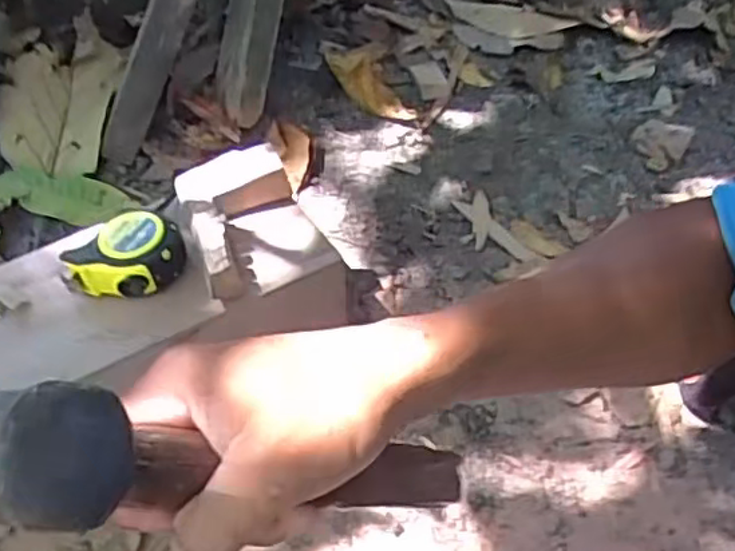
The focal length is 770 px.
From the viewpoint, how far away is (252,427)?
0.257 meters

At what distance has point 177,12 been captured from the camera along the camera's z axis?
99.3cm

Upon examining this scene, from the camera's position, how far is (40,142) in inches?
41.23

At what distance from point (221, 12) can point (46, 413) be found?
95.8 cm

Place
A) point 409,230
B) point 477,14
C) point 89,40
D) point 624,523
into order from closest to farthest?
point 624,523
point 409,230
point 89,40
point 477,14

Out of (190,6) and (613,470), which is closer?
(613,470)

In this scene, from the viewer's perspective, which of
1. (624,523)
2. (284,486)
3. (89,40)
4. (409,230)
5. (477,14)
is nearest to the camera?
(284,486)

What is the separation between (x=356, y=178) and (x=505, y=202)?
0.639ft

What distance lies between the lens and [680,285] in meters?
0.356

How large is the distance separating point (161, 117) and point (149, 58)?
79mm

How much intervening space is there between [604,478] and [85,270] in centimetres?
52.4

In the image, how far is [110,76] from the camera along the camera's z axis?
1.119 meters

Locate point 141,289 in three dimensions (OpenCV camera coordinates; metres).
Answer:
(-0.206, 0.013, 0.696)

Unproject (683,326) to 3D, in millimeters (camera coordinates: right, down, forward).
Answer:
(150, 24, 363)

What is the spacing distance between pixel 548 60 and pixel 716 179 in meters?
0.294

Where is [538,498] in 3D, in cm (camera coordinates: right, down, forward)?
(16.2, 21.1, 72.4)

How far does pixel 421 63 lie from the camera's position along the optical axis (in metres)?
1.134

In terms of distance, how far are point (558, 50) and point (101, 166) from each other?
666mm

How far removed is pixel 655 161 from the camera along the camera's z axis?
3.219ft

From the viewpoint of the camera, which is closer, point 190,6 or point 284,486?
point 284,486

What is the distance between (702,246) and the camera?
366 mm

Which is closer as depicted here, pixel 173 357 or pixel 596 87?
pixel 173 357

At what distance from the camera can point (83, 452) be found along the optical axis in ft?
0.639
